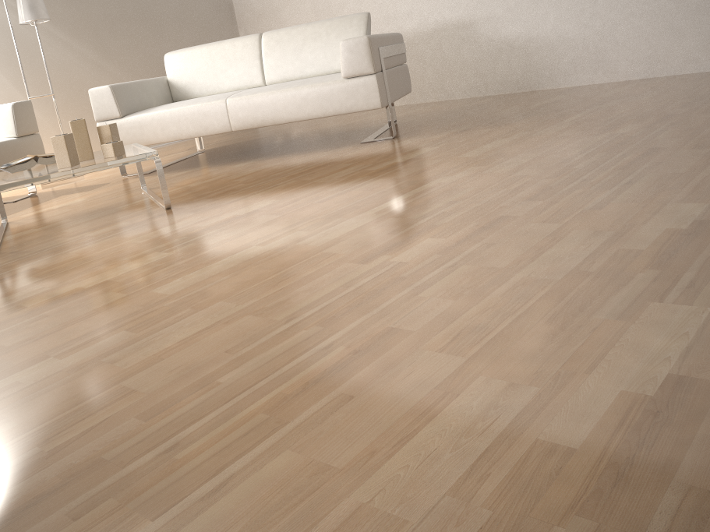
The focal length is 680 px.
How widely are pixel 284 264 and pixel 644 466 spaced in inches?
44.4

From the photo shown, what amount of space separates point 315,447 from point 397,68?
3346 mm

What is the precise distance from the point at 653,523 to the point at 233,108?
11.0 ft

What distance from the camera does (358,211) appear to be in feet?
7.22

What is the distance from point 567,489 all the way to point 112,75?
561 centimetres

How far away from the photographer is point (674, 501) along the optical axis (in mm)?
743

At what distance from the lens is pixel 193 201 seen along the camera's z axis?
9.63 ft

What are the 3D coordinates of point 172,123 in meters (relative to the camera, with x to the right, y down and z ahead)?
(-1.06, -0.82, 3.86)

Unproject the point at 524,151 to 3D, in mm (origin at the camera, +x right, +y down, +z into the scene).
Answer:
(667, -450, 2668)

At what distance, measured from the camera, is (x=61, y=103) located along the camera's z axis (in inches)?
207

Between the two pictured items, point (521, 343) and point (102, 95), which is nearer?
point (521, 343)

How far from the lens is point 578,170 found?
220 cm

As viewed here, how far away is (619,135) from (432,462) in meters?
2.13

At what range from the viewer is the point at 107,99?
3915mm

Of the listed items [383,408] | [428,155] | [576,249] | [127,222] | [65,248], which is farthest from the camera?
[428,155]

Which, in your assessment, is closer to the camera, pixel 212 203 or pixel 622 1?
pixel 212 203

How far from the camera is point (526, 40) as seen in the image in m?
4.70

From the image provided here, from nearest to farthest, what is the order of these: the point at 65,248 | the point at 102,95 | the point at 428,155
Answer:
the point at 65,248 → the point at 428,155 → the point at 102,95

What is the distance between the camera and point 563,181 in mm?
2087

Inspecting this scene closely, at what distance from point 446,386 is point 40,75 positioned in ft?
16.7

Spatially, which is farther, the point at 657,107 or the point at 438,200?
the point at 657,107

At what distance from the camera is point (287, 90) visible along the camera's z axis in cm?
362

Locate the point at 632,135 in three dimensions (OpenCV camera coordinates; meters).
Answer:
(1.06, -0.50, 2.59)
